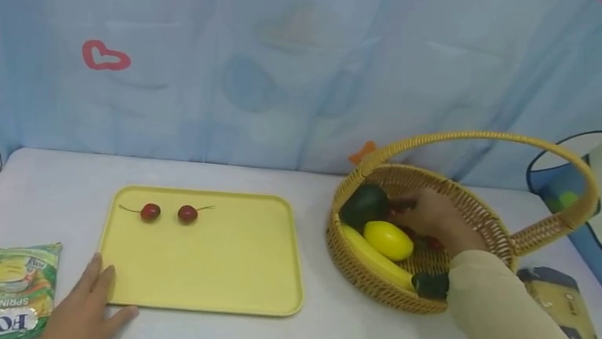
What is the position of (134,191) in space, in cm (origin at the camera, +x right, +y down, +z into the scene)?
(-28.7, 4.6, 63.3)

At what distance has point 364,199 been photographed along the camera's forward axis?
673 millimetres

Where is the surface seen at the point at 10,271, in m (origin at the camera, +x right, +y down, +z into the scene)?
(-0.396, 0.163, 0.467)

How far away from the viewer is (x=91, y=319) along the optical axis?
1.431 feet

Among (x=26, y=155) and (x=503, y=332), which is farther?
(x=26, y=155)

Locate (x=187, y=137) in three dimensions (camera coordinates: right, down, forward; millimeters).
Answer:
(-201, -62, 667)

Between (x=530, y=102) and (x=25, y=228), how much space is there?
816 millimetres

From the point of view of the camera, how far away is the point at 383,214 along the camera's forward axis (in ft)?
2.283

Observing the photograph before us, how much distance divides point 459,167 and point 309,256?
0.342 meters

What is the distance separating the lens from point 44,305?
1.543 ft

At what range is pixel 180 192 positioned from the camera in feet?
2.157

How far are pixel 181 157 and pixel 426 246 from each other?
454mm

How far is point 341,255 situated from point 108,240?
1.170 feet

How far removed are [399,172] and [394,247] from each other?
0.155 metres

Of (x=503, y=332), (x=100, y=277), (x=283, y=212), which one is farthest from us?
(x=283, y=212)

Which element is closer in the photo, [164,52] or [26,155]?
[164,52]

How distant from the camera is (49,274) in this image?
1.632 feet

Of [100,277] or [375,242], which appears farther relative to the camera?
[375,242]

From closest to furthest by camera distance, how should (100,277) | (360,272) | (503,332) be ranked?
(503,332) < (100,277) < (360,272)

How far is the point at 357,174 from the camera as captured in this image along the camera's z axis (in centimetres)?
55.9

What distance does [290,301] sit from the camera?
1.914 feet

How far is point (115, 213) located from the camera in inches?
23.45

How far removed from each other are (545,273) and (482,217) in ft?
0.406
